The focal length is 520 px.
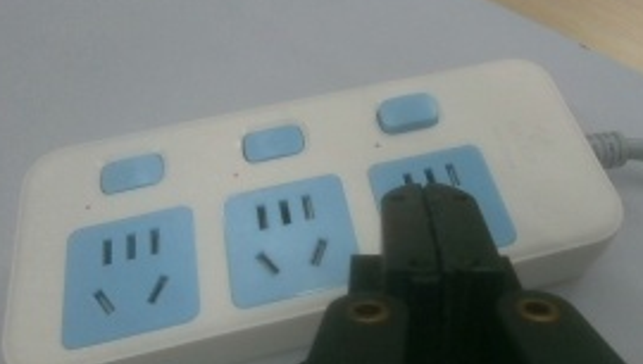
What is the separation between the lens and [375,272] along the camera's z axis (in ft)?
0.287

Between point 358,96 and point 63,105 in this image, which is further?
point 63,105

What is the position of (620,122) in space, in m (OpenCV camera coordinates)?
(0.116, -0.023, 0.190)

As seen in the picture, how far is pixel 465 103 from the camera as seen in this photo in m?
0.163

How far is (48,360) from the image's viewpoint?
13.2 cm

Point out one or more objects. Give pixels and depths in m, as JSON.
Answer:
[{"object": "strip", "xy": [170, 265], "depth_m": 0.142}]

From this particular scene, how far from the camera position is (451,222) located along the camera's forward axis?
91mm

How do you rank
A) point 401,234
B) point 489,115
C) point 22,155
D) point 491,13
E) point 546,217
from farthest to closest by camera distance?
point 491,13
point 22,155
point 489,115
point 546,217
point 401,234

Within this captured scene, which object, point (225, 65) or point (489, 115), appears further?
point (225, 65)

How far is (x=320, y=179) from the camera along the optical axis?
15.1cm

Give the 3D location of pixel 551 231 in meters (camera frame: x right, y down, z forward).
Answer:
(0.063, 0.014, 0.135)

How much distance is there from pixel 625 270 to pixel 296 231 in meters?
0.107

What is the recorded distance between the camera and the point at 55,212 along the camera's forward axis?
0.156 metres

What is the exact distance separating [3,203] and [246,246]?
108 millimetres

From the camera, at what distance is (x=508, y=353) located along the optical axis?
6.5 centimetres

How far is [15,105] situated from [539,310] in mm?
222

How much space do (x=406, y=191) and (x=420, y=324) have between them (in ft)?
0.135

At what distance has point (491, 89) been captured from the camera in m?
0.165
